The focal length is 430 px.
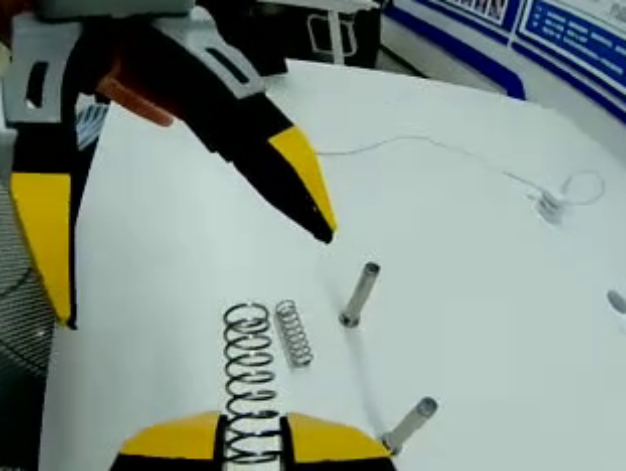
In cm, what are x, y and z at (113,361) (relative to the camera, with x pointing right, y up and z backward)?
(-13.0, -8.6, -25.1)

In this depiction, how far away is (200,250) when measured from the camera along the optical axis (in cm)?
35.3

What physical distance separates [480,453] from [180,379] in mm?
215

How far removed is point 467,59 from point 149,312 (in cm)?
342.7

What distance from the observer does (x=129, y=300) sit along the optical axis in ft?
0.962

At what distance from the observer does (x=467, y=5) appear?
291.4cm

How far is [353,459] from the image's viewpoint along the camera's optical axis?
83mm

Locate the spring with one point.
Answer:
(246, 385)

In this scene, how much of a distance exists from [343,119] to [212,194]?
0.971ft

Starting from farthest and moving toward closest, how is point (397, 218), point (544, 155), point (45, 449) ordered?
point (544, 155) → point (397, 218) → point (45, 449)

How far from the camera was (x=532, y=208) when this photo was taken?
21.96 inches

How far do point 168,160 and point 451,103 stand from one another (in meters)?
0.638

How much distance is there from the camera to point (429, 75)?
3622 millimetres

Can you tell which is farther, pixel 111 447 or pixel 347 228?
pixel 347 228

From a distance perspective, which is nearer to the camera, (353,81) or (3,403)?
(3,403)

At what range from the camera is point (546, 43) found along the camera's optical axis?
88.80 inches

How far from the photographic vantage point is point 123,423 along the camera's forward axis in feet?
0.723

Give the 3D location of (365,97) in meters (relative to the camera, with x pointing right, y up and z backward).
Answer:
(0.099, 0.248, -0.738)
